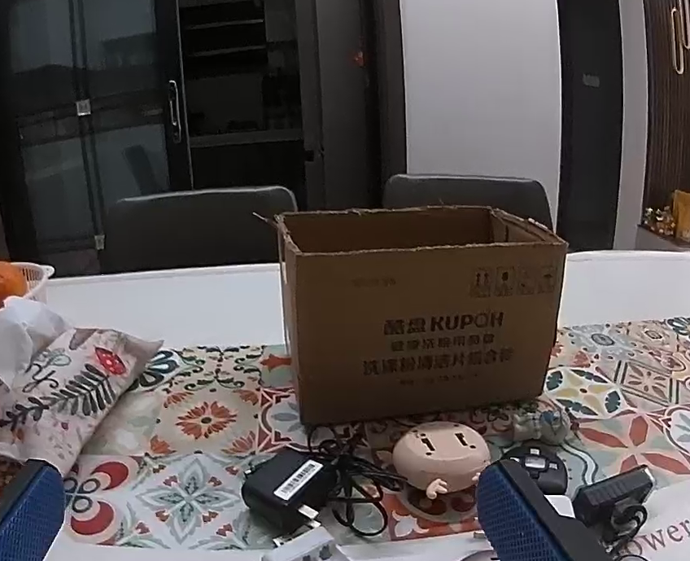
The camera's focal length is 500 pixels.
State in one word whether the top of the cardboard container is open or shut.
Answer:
Open
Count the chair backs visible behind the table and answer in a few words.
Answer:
Two chair backs
Estimate how far point (205,552) lies from the fabric tissue pouch @ (49,396) in the physical scene.
Answer:
18.1 cm
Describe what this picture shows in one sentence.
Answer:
A brown cardboard box stands on a table with a colourful patterned covering, with a black power adapter, a round pink object and other small items in front of it and dark chairs behind.
Less than 50 cm from the camera: is that where the black adapter @ (282,485) is?
Answer:
yes
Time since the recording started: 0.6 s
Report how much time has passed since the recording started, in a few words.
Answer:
0.6 seconds
